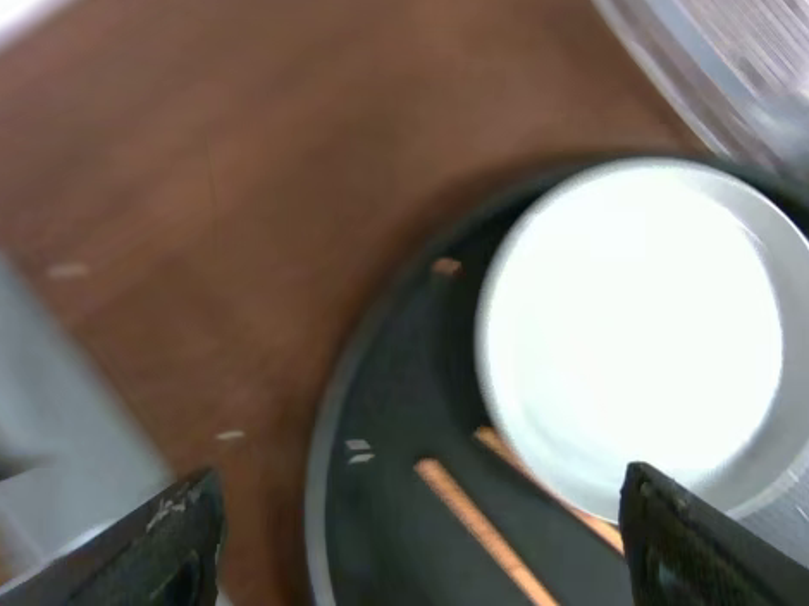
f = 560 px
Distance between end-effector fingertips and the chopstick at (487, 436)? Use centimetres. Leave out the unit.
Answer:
21.1
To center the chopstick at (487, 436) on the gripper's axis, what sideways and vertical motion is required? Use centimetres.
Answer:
3.3 right and 12.6 down
